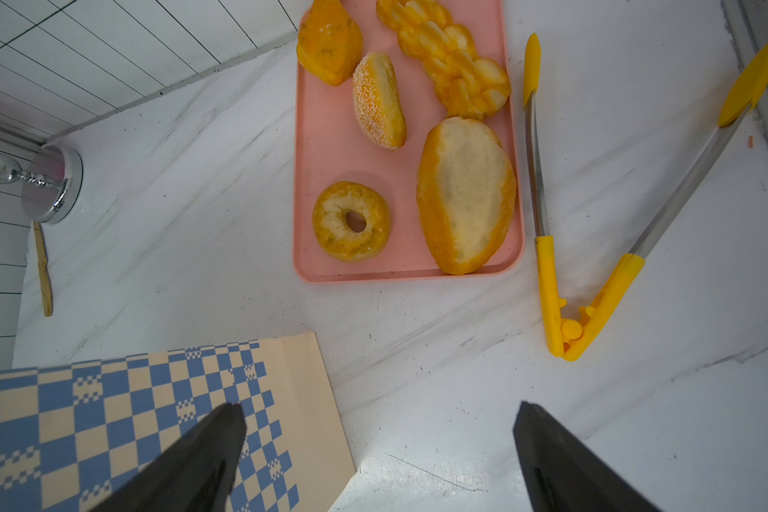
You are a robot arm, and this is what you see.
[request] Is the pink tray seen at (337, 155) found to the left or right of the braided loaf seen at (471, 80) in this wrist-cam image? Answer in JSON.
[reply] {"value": "left"}
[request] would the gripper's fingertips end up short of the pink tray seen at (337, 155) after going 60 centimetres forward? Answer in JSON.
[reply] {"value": false}
